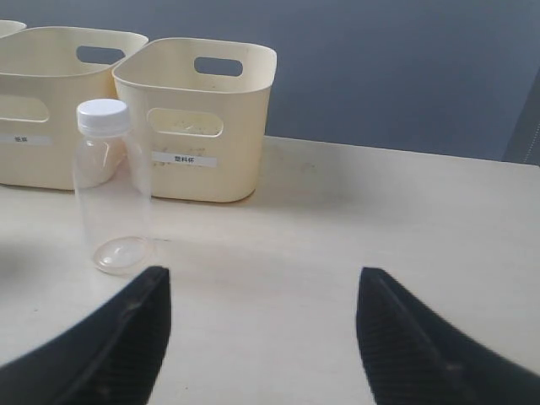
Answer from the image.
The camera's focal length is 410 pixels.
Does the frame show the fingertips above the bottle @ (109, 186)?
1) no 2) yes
1

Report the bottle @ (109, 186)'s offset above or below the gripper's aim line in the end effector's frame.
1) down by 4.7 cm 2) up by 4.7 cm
1

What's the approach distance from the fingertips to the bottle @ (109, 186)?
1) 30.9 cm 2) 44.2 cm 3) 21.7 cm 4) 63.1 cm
3

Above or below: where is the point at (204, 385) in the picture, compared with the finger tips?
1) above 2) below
2

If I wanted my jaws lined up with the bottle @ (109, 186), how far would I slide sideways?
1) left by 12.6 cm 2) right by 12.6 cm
1

